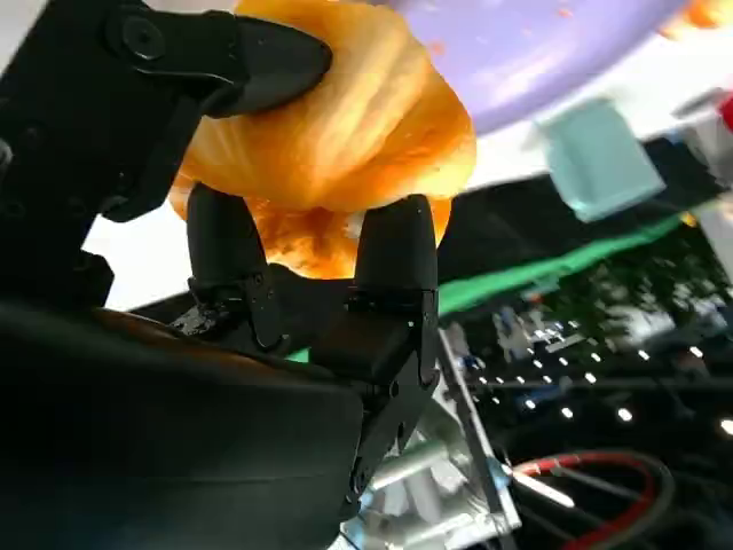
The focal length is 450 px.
### Okay, the spot at x=617, y=424 versus the spot at x=457, y=442: which one's closer to the camera?
The spot at x=457, y=442

### The spot at x=660, y=70 is how far from the camera (cm)?
42 cm

### What is the depth value of the spot at x=645, y=360 (cm)?
435 cm

### Guess how far the spot at x=655, y=80 is from the lens. Give it in cm.
44 cm

### Of the two, the spot at x=670, y=461 and the spot at x=473, y=99, which is closest to the camera?
The spot at x=473, y=99

